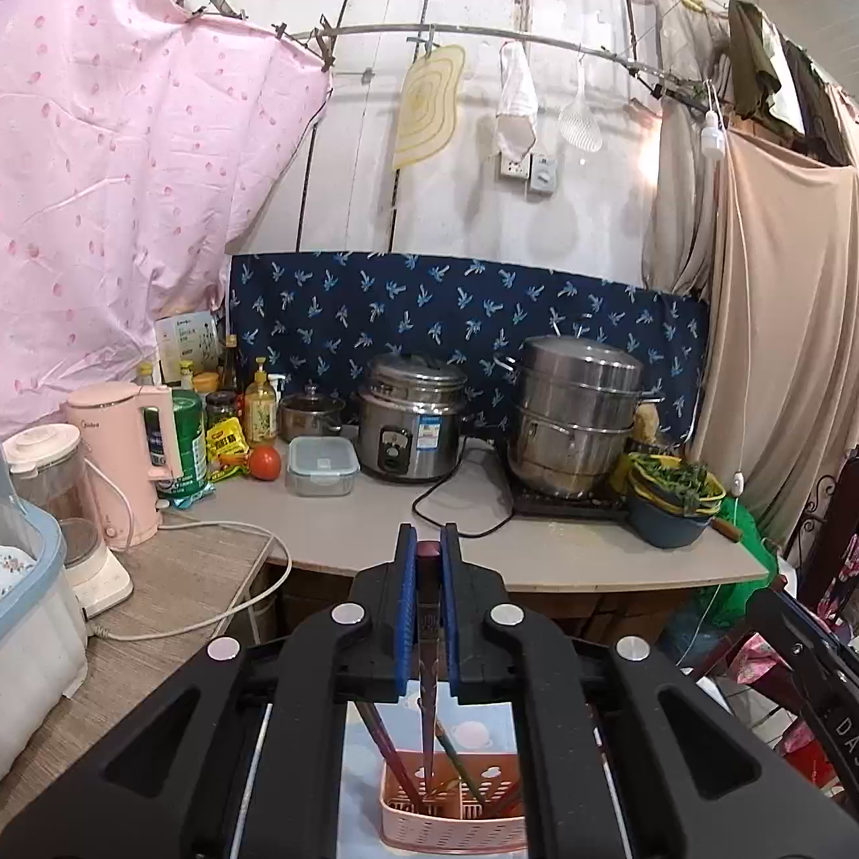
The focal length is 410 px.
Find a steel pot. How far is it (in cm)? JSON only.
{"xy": [307, 413], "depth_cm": 101.0}
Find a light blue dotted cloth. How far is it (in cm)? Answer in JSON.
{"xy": [476, 729], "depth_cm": 38.8}
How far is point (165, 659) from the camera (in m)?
0.345
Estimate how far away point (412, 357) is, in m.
0.964
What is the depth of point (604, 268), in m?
1.123
